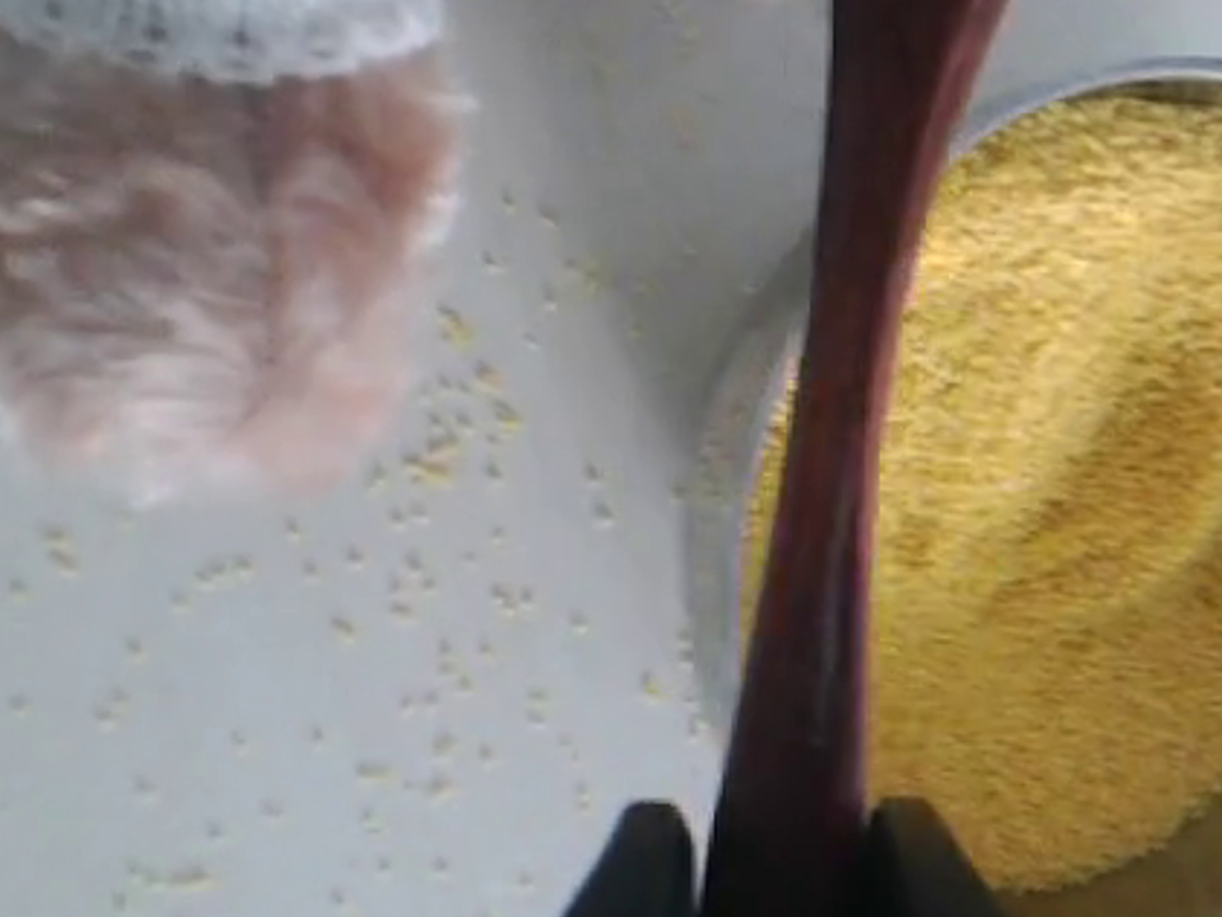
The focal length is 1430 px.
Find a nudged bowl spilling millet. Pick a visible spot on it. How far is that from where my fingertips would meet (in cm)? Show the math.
Where the fingertips would meet: pixel (774, 907), depth ≈ 12.0 cm
Nudged bowl spilling millet: pixel (1156, 430), depth ≈ 24.1 cm
Forward = object depth − fingertip depth = 24.1 − 12.0 = 12.1 cm
Right of the fingertips ≈ 6.4 cm
Down from the fingertips ≈ -4.8 cm
Distance = √(forward² + right² + down²) = √(12.1² + 6.4² + (-4.8)²) = 14.5 cm
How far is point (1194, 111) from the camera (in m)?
0.213
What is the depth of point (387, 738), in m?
0.239
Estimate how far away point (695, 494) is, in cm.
25.3
